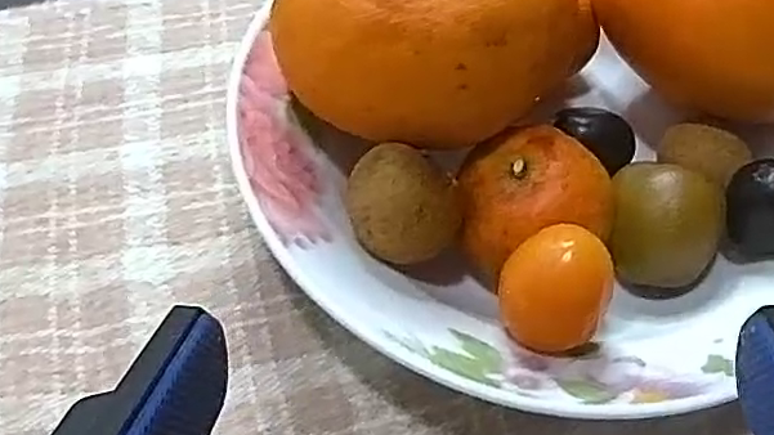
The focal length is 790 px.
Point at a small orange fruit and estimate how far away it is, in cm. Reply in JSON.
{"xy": [558, 274], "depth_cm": 15.3}
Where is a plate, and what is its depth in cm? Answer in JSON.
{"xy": [658, 355], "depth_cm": 16.4}
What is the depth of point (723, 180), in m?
0.201
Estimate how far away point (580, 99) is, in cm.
24.3
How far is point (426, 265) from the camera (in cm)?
18.6
